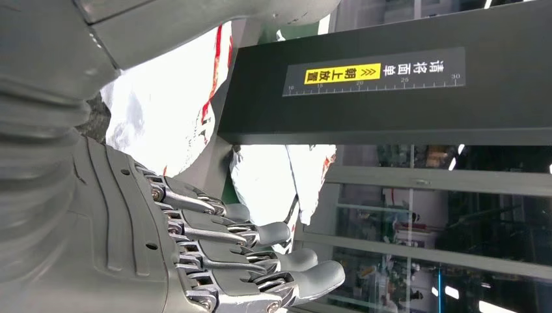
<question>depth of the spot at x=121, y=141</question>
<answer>About 243 millimeters</answer>
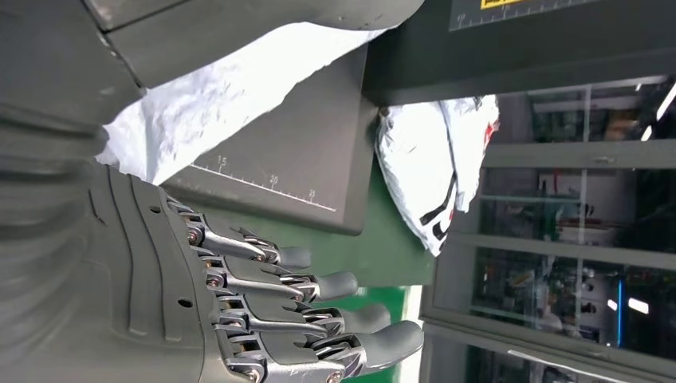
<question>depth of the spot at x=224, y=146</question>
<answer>About 221 millimeters</answer>
